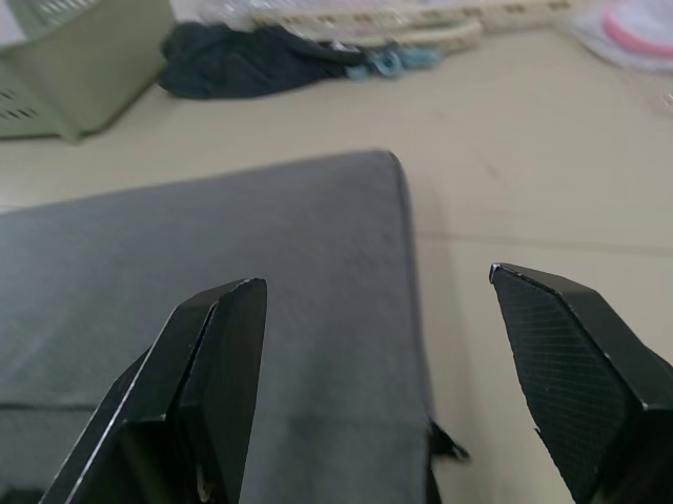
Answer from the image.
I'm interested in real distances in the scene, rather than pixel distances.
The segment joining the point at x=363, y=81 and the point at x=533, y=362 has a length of 44.8 cm.
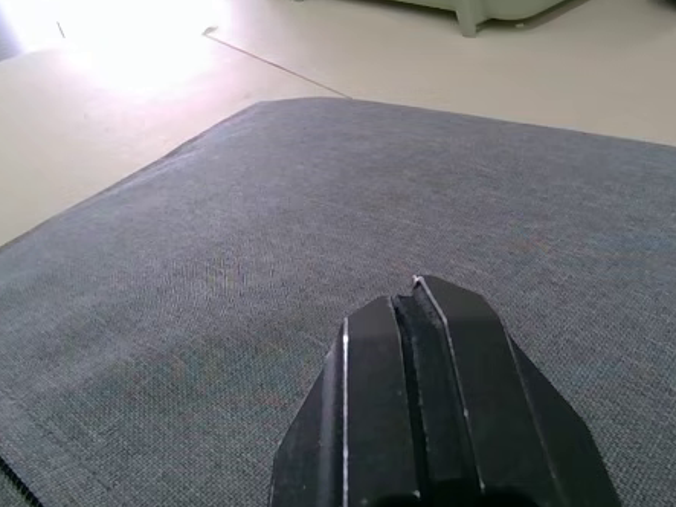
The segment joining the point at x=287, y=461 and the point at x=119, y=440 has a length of 5.7 cm.
